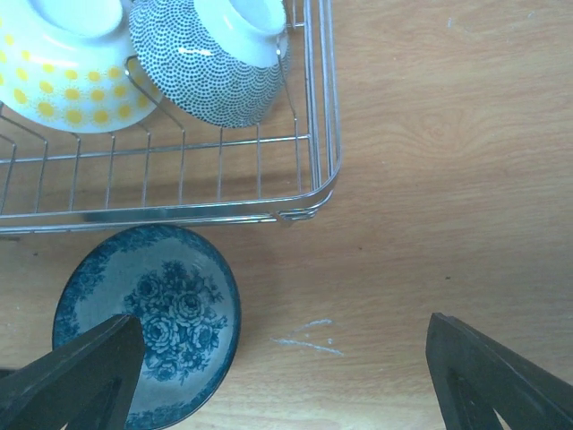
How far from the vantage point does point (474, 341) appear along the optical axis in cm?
7.4

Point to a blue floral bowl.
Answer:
[148, 336]

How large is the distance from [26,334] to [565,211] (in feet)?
1.364

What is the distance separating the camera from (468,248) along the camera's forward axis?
25.1 centimetres

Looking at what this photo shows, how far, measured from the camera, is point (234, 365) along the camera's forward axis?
247 mm

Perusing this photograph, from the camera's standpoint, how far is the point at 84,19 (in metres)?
0.214

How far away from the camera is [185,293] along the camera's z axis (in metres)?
0.254

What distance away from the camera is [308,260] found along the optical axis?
263 millimetres

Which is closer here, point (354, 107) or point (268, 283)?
point (268, 283)

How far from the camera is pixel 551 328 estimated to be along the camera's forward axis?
22.9 cm

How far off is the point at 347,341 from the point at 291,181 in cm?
12.7

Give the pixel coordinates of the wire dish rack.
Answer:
(179, 212)

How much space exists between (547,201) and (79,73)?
1.087ft

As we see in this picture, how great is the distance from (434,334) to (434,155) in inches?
8.45

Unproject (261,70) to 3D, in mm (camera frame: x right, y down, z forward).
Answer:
(-14, -90, 222)

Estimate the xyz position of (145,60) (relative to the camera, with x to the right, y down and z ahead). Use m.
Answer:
(-0.086, -0.094, 0.216)

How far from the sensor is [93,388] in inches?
2.89

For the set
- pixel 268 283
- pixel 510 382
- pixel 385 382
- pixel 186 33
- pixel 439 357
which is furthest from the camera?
pixel 268 283

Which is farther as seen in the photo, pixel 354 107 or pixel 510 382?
pixel 354 107
